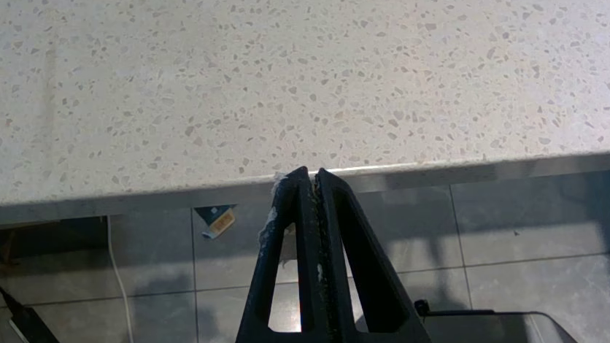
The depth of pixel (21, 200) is 22.7 cm.
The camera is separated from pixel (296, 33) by 26.5 cm.
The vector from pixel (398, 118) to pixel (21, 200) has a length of 19.7 cm.
